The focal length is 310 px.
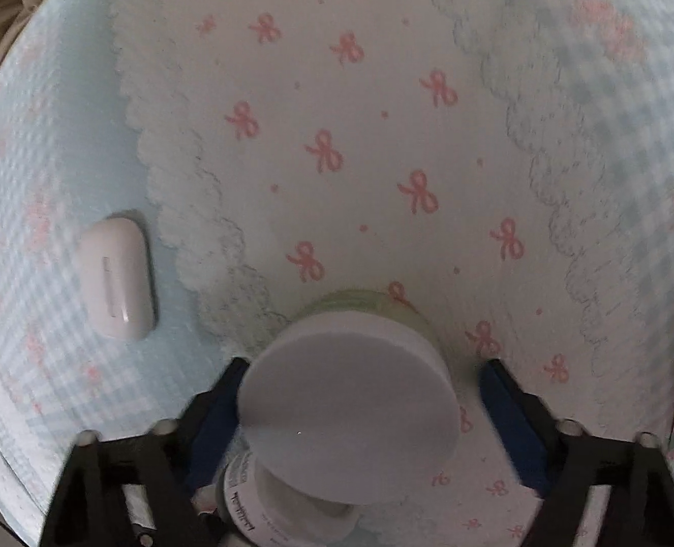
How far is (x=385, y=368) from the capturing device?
0.073 meters

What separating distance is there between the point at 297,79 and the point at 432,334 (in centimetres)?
9.8

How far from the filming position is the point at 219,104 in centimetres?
9.7

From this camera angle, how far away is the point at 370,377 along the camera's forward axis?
0.243 ft

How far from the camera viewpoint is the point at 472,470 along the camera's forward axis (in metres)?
0.110

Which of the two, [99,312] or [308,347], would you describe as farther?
[99,312]

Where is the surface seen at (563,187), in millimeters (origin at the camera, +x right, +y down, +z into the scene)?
(77, -30, 84)

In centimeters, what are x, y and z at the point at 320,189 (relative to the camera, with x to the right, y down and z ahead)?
(-0.6, -2.7, 9.8)

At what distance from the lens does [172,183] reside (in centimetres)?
10.6

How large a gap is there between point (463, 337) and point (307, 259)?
59mm

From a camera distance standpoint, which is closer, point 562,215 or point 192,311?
point 562,215

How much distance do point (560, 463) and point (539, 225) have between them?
0.075 m

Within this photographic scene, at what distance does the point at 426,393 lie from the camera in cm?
7.3

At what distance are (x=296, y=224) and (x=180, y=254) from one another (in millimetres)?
49

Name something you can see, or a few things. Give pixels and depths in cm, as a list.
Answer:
- white-lidded jar (348, 399): 7.7 cm

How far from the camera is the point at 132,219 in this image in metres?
0.112

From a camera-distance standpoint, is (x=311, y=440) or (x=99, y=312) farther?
(x=99, y=312)

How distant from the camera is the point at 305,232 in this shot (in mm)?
102
